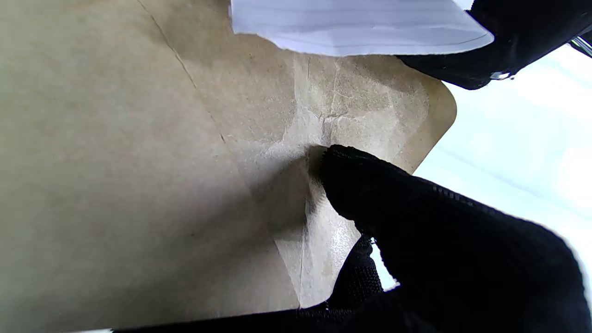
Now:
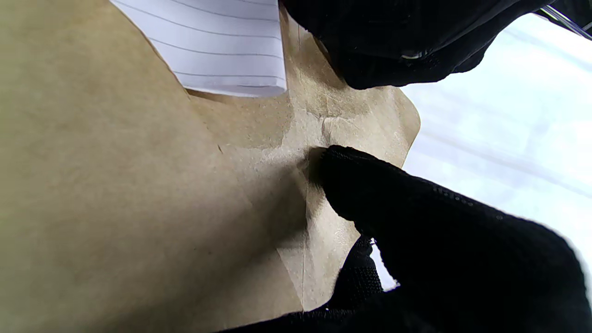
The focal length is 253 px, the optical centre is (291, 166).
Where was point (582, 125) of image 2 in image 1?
out of view
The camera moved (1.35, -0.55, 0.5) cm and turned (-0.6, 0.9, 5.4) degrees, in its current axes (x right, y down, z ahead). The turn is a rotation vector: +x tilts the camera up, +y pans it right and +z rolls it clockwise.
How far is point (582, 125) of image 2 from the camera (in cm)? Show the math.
In image 1: out of view, so can't triangulate
Depth ~ 65.6 cm
